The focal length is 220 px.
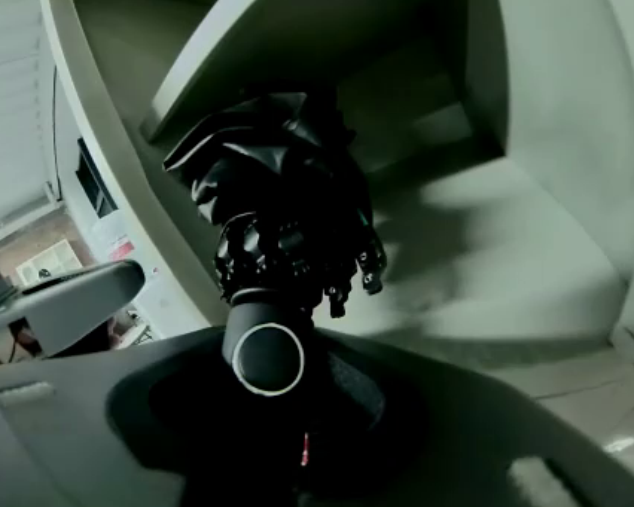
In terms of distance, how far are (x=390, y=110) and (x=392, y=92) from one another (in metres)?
0.032

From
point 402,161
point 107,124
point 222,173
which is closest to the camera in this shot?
point 222,173

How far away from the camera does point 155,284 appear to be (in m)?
1.050

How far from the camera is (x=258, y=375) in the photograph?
7.5 centimetres

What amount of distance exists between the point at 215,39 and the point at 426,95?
0.373 metres

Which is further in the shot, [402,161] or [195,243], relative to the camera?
[402,161]

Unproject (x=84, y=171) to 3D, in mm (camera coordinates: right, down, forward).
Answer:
(-3081, -1000, 1874)

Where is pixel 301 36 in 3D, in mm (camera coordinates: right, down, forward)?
(-4, -185, 140)

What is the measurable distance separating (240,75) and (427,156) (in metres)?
0.324

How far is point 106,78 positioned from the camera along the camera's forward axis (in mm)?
114

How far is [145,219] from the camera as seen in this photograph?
0.138 metres

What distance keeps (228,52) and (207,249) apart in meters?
0.168

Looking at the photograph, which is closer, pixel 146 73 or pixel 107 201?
pixel 146 73

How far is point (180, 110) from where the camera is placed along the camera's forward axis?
0.152m

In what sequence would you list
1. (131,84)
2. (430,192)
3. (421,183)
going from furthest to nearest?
(421,183) → (430,192) → (131,84)

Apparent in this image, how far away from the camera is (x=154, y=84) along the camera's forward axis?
157mm

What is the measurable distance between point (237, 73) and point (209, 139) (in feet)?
0.420

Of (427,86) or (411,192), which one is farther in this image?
(427,86)

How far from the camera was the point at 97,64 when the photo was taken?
0.103m

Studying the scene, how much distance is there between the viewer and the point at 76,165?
71.33 inches

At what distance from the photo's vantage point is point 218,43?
89 mm

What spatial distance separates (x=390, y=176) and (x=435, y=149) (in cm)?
10.6

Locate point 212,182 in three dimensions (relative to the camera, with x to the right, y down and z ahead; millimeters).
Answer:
(-44, -30, 85)
